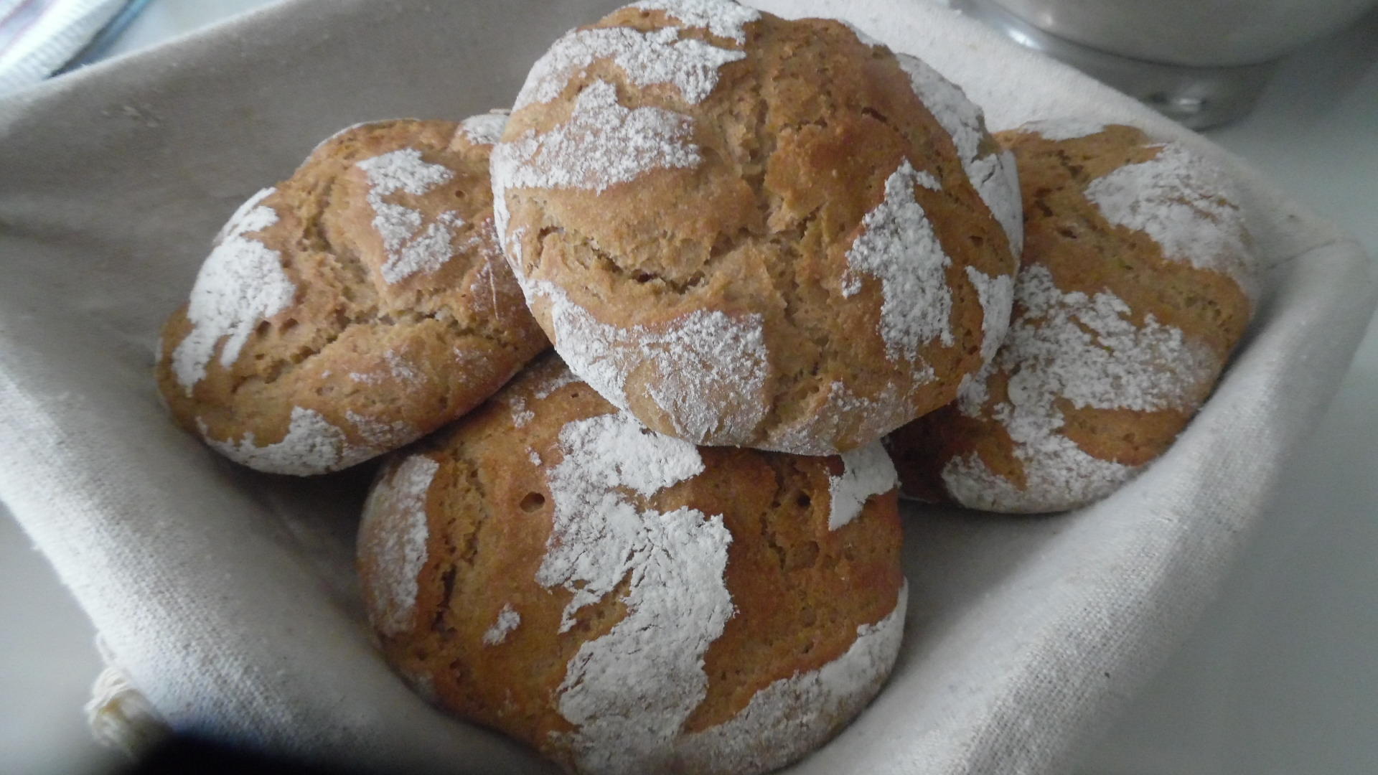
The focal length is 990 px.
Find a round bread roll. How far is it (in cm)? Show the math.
Position in the image: (636, 585)
Edges: (359, 539), (900, 631)
Size in the image = sqrt((900 - 359)^2 + (631 - 539)^2) = 549 px
Actual size: about 10.5 cm
Depth = focal length * actual size / size in the image = 990 * 10.5 / 549 = 18.9 cm
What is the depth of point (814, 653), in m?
0.19
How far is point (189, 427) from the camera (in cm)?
20.0
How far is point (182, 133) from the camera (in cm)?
24.1
